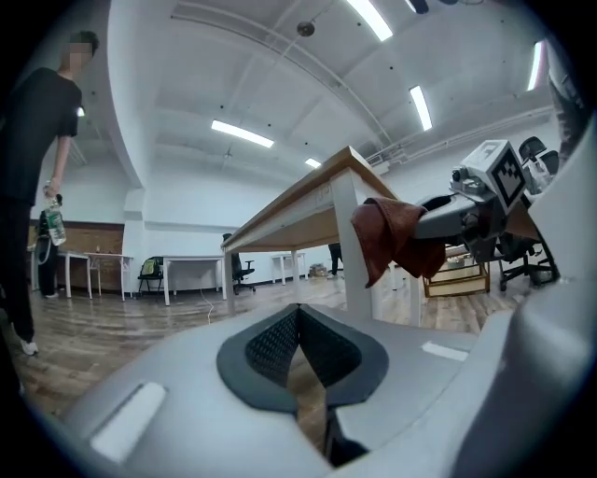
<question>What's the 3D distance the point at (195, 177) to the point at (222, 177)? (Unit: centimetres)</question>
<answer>Roughly 66.3 cm.</answer>
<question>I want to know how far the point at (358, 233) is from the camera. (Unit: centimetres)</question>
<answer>Roughly 16.7 cm.</answer>
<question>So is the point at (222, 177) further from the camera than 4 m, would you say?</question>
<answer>No.</answer>
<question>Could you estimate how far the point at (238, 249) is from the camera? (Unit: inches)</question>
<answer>Roughly 45.2 in.</answer>
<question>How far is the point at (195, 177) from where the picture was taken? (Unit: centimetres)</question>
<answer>Roughly 273.7 cm.</answer>
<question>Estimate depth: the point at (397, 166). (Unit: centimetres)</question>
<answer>Roughly 348.2 cm.</answer>
